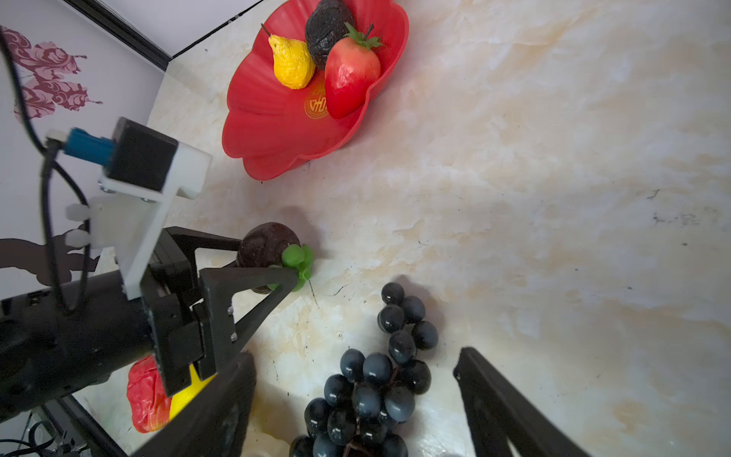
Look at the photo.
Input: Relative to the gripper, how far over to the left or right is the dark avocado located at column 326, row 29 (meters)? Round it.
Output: 0.03 left
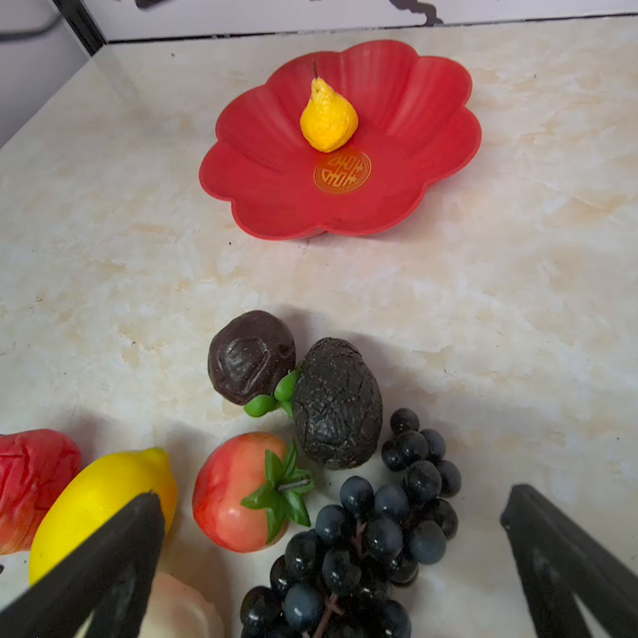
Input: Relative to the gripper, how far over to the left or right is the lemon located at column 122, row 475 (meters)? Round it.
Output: 0.12 left
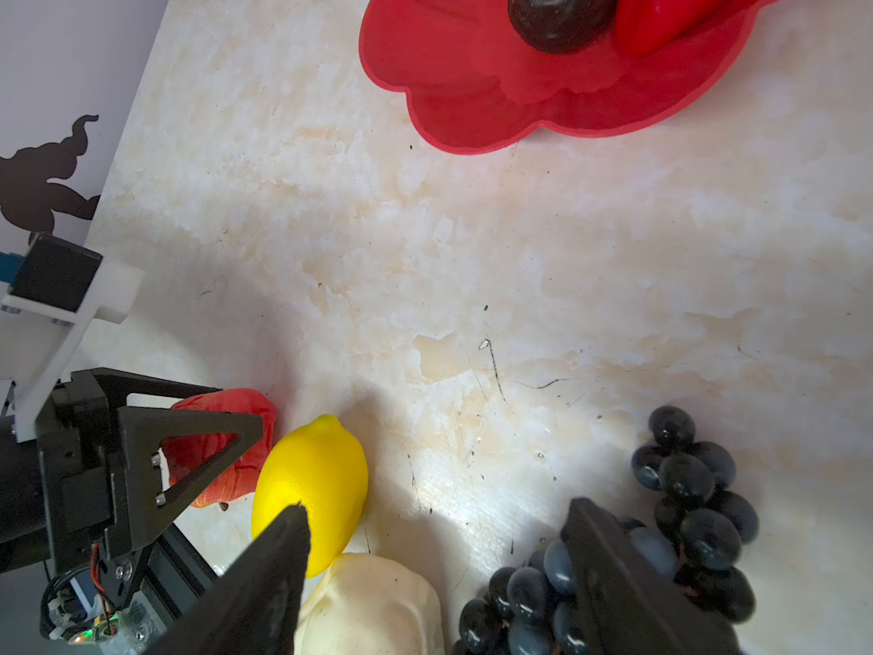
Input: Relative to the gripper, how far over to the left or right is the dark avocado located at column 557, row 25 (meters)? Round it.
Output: 0.06 right
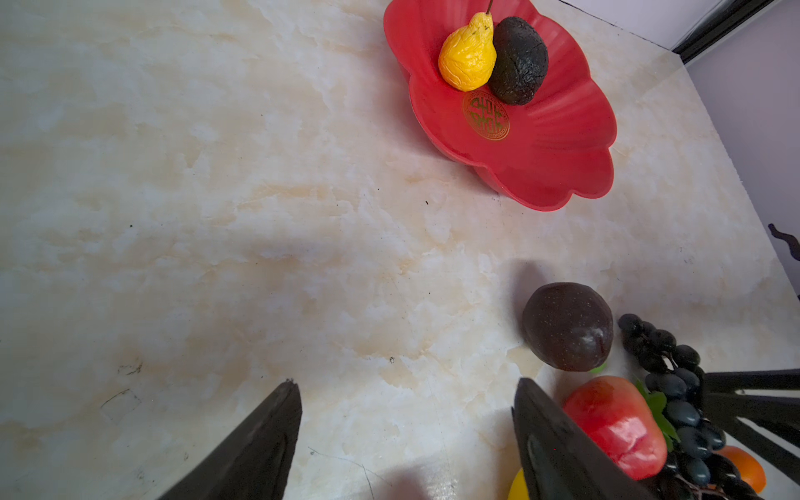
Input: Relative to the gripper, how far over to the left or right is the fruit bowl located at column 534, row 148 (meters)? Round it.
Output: 0.14 right
